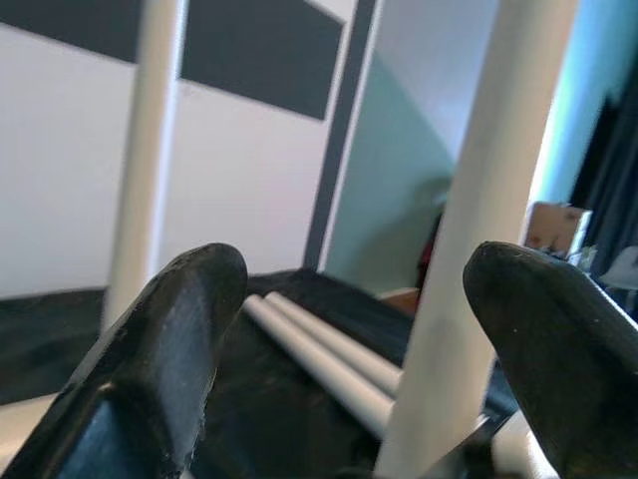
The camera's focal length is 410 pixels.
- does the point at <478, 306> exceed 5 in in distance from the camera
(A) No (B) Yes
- A
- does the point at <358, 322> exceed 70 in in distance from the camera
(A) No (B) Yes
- A
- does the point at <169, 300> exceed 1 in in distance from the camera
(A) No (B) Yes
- B
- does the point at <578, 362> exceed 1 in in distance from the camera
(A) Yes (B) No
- A
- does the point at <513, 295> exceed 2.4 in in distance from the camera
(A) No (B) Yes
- B
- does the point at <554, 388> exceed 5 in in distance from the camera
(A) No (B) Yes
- A
